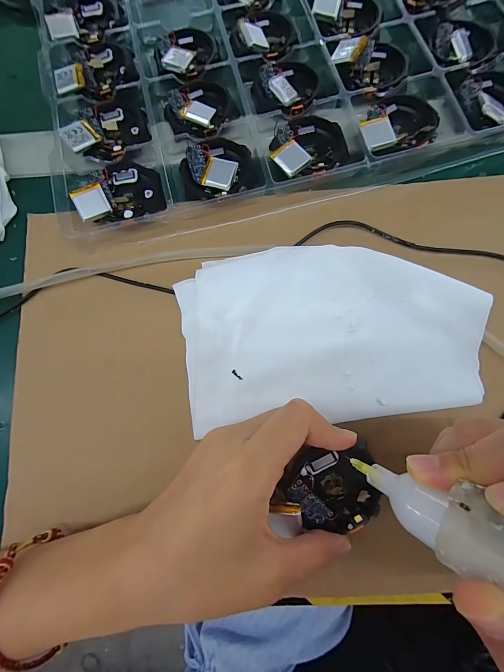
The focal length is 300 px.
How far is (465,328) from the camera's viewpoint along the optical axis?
0.612ft

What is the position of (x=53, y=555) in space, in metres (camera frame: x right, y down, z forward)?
(-0.102, 0.113, 0.155)

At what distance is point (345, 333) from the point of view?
0.651 ft

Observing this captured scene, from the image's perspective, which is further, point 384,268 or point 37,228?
point 37,228

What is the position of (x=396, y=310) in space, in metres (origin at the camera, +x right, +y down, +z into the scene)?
(0.095, -0.017, 0.197)

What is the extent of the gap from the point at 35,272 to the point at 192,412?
15.9 centimetres

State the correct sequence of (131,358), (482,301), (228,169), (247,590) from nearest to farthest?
(247,590) → (482,301) → (228,169) → (131,358)

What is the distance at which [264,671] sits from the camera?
25.1 cm

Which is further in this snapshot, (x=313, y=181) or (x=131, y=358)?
(x=131, y=358)

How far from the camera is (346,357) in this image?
0.642ft

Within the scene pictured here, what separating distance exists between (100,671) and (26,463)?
3.330 feet

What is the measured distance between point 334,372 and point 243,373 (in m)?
0.059

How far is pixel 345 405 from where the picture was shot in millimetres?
188

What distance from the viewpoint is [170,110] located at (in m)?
0.232

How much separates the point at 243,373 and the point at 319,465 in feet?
0.233

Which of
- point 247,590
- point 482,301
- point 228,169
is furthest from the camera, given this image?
point 228,169

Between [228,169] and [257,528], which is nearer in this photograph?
[257,528]

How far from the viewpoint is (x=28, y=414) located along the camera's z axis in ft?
0.702

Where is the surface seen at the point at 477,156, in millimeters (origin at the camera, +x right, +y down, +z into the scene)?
(169, -134, 225)

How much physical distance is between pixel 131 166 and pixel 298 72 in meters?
0.154

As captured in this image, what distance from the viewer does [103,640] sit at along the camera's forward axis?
79.8 cm

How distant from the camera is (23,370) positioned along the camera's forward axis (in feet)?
0.693

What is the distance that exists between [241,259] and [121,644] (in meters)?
1.120
